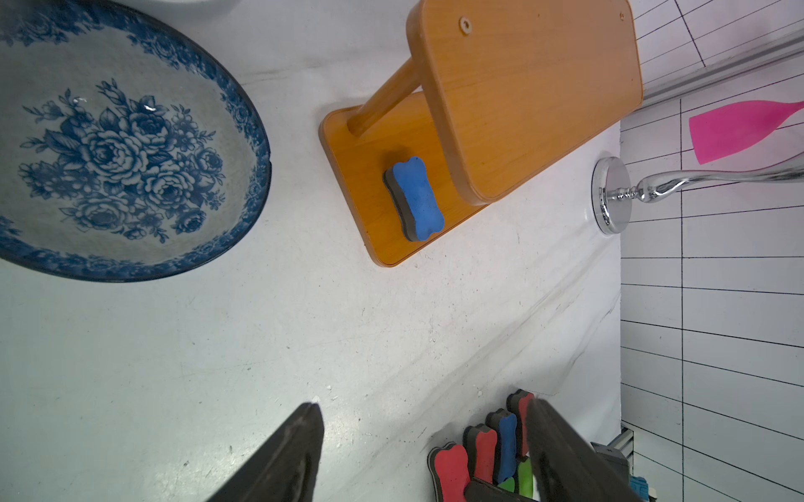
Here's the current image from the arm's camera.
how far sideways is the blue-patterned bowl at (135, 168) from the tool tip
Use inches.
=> 6 inches left or so.
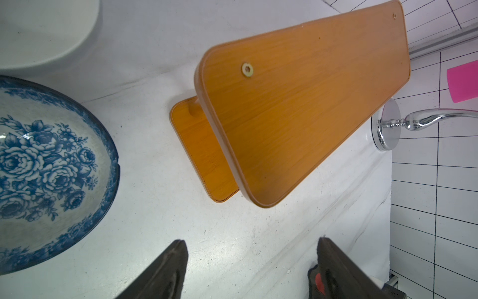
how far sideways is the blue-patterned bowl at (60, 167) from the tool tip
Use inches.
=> 7 inches left or so.
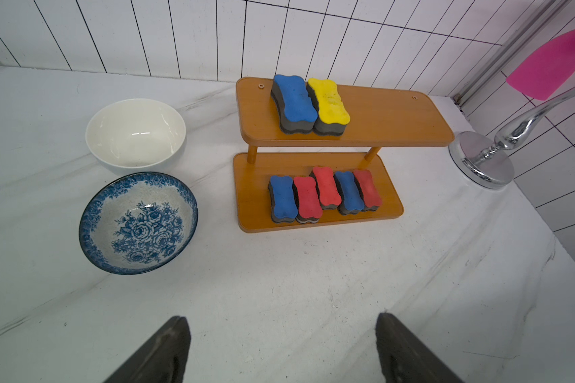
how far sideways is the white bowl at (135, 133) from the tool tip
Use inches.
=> 8 inches left or so.
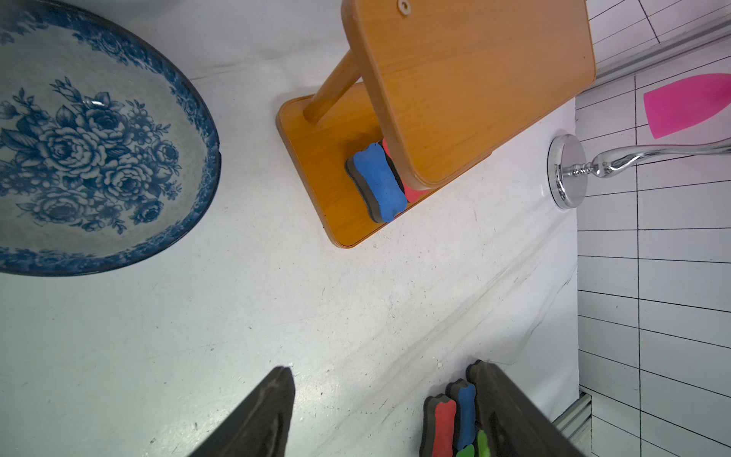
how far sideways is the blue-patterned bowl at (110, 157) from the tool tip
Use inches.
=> 7 inches left or so.
